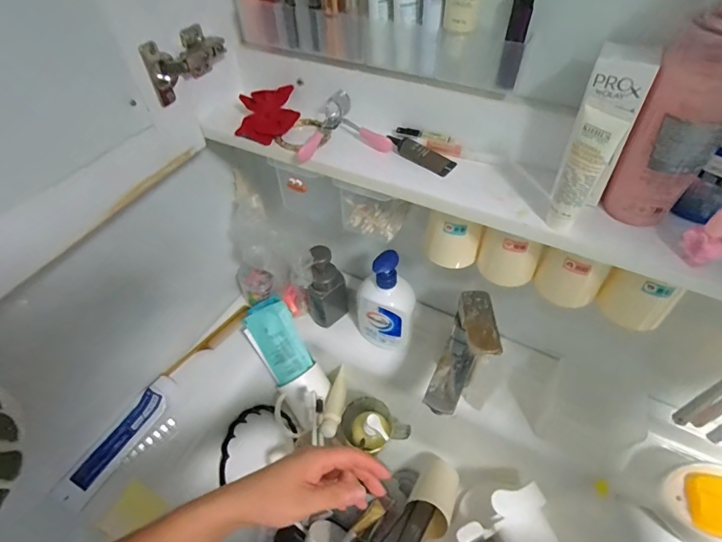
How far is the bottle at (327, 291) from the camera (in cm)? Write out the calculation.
Edges: (322, 245), (326, 328)
Physical size ≈ 13.2 cm
Size in the image = √((326 − 322)² + (328 − 245)²) = 83 px
Focal length ≈ 420 px
Depth = focal length × physical size / size in the image = 420 × 13.2 / 83 = 66.8 cm
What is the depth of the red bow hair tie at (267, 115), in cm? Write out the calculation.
Edges: (234, 134), (293, 85)
Physical size ≈ 8.9 cm
Size in the image = √((293 − 234)² + (134 − 85)²) = 77 px
Depth = focal length × physical size / size in the image = 420 × 8.9 / 77 = 48.5 cm
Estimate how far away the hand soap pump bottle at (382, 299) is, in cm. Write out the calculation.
Edges: (395, 250), (377, 346)
Physical size ≈ 14.6 cm
Size in the image = √((395 − 377)² + (346 − 250)²) = 98 px
Depth = focal length × physical size / size in the image = 420 × 14.6 / 98 = 62.6 cm
